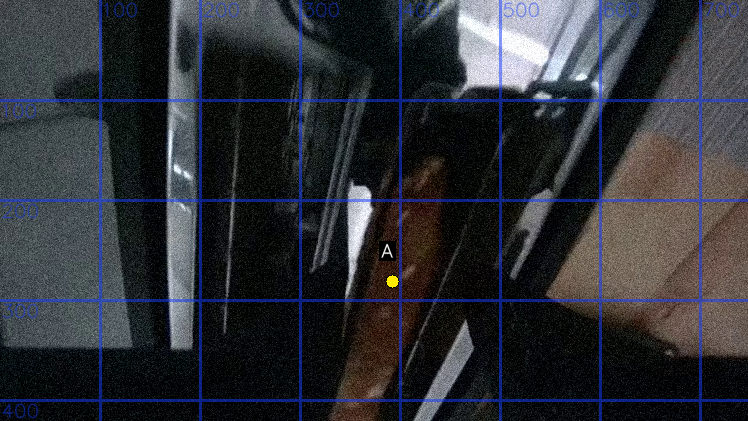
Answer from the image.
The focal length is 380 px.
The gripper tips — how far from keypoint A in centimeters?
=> 0.9cm
